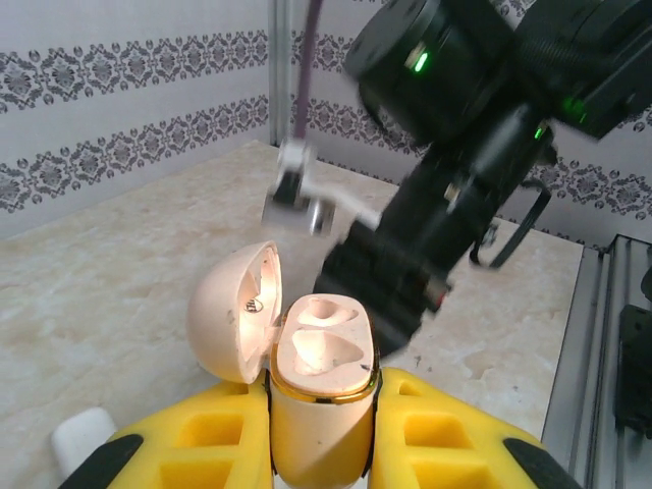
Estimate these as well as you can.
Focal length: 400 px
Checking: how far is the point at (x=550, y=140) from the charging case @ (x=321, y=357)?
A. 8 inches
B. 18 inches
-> A
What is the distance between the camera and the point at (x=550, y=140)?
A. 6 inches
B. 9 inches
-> B
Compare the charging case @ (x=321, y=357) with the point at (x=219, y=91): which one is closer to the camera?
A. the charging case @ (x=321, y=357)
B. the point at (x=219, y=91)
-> A
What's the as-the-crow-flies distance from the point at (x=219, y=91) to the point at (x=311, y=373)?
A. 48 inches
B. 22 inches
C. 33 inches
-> C
